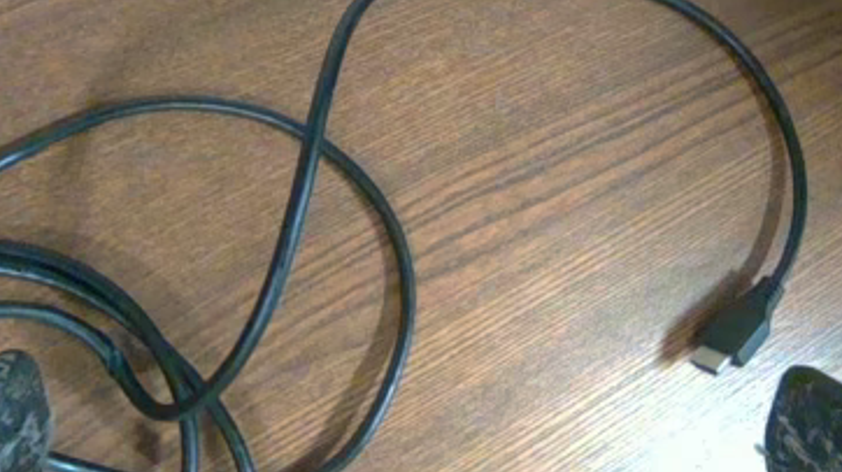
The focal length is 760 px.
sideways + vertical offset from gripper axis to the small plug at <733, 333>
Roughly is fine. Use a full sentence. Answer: In the gripper frame, pointing the fingers straight at the small plug at <733, 333> calls for a shift of 0.13 m right and 0.13 m down.
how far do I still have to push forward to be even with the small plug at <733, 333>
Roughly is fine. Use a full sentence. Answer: Along where the gripper points, the separation between its tips and the small plug at <733, 333> is 0.17 m.
